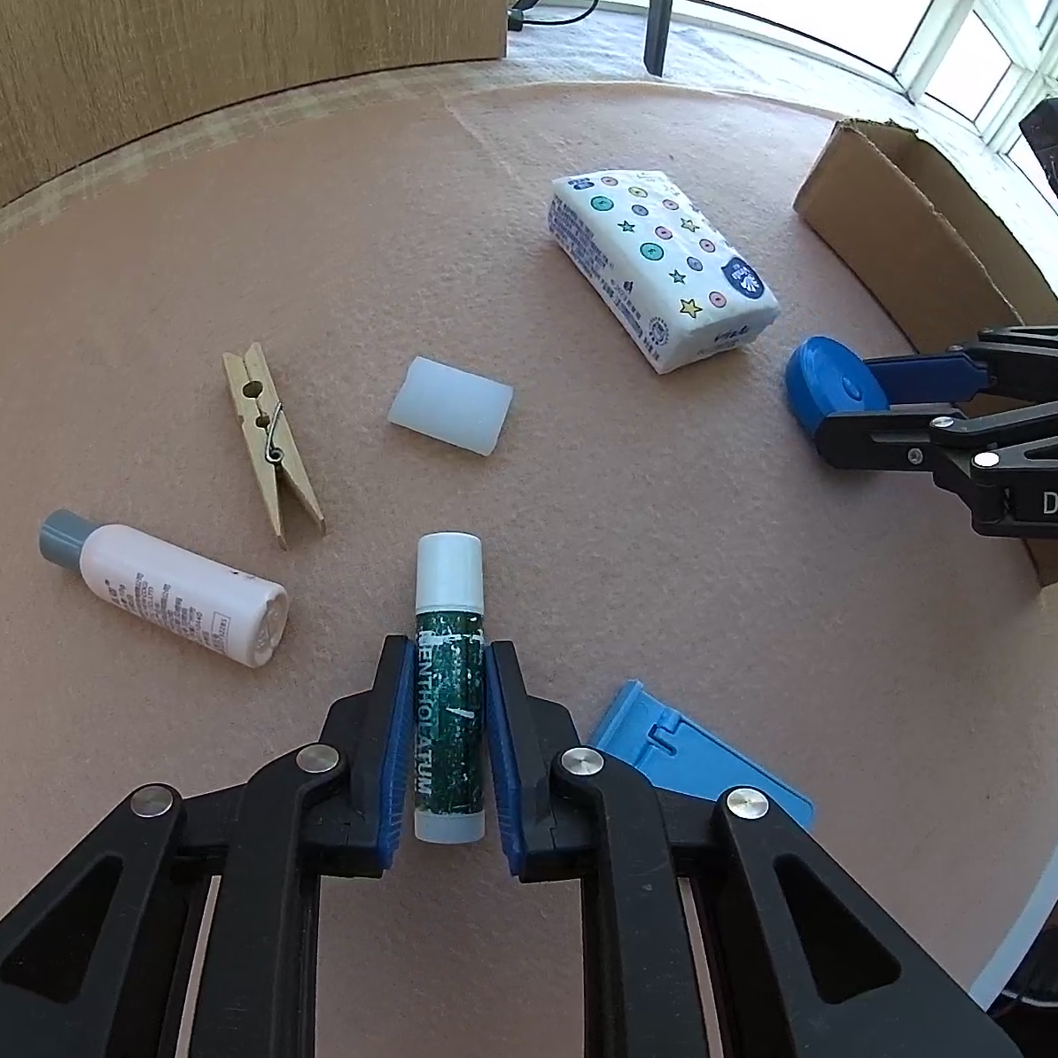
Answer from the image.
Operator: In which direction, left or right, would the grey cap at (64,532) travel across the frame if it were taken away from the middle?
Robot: Left.
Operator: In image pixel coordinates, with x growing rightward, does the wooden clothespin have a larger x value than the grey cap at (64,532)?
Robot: Yes.
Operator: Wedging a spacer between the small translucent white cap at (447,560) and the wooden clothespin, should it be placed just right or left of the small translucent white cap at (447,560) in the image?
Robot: Left.
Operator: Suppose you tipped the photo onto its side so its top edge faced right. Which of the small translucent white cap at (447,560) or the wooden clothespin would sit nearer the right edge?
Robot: The wooden clothespin.
